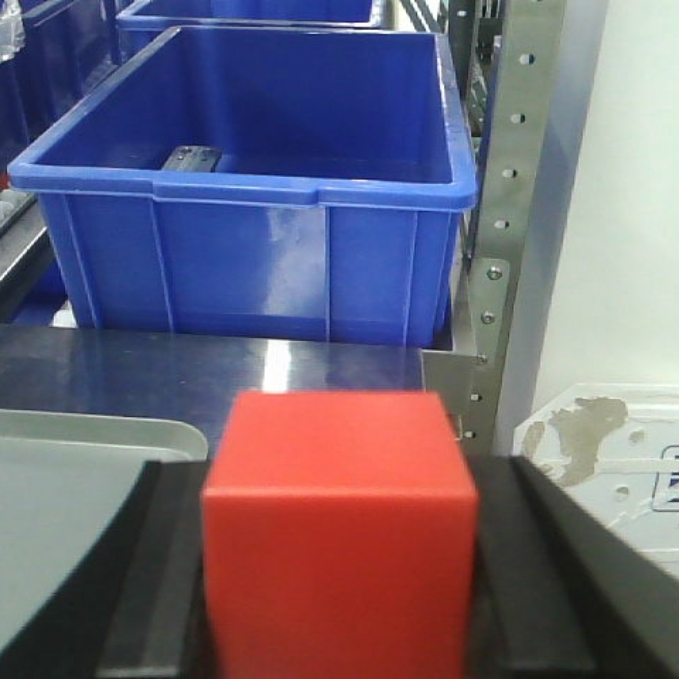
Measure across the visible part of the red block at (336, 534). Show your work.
Physical size ≈ 3.1 cm
Edges: (202, 534), (476, 534)
Size in pixels = 476 − 202 = 274 px
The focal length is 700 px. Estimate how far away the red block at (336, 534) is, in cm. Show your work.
Depth = focal length × physical size ÷ size in pixels = 700 × 3.1 ÷ 274 = 7.9 cm
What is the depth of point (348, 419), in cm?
9.7
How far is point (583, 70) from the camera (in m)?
0.70
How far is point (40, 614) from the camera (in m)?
0.08
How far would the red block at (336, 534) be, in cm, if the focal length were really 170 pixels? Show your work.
Depth = focal length × physical size ÷ size in pixels = 170 × 3.1 ÷ 274 = 1.9 cm
